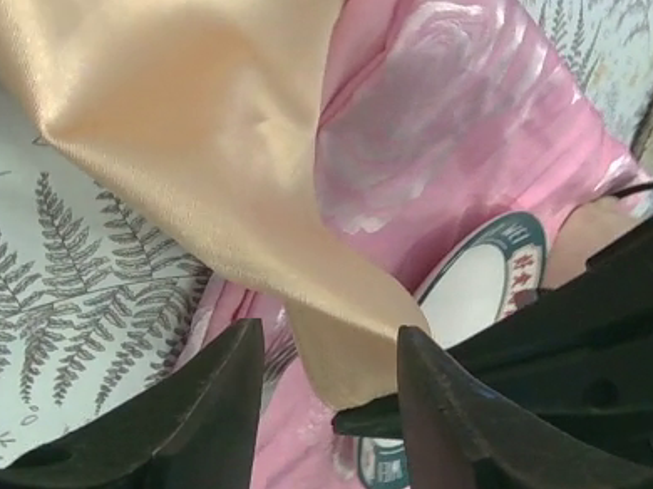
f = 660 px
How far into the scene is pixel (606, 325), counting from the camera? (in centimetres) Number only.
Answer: 18.3
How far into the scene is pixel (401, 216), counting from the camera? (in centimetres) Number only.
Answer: 32.3
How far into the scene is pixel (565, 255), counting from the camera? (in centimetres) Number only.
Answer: 51.7
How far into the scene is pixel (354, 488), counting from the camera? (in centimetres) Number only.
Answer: 41.8
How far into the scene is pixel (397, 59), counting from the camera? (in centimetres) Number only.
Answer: 24.0
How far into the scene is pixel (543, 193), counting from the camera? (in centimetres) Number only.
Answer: 42.2
